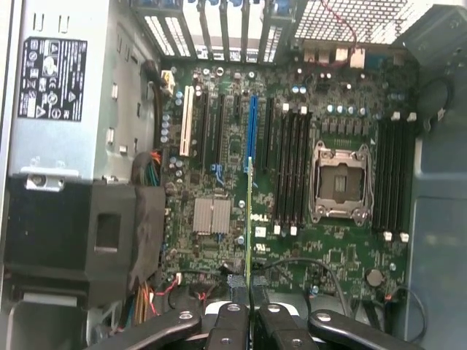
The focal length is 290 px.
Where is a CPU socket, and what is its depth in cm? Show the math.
Location: (341, 189)
Opposite edges: (340, 217), (344, 150)
Size in the image = √((344 - 340)² + (217 - 150)²) = 67 px
True size ≈ 8.5 cm
Distance from the camera = focal length · true size / size in the image = 290 · 8.5 / 67 = 36.8 cm
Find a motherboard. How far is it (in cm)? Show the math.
Location: (310, 123)
Opposite edges: (162, 164), (409, 179)
Size in the image = √((409 - 162)² + (179 - 164)²) = 247 px
True size ≈ 31.0 cm
Distance from the camera = focal length · true size / size in the image = 290 · 31.0 / 247 = 36.4 cm
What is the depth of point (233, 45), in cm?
32.5
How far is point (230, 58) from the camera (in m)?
0.36
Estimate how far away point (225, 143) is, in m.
0.37
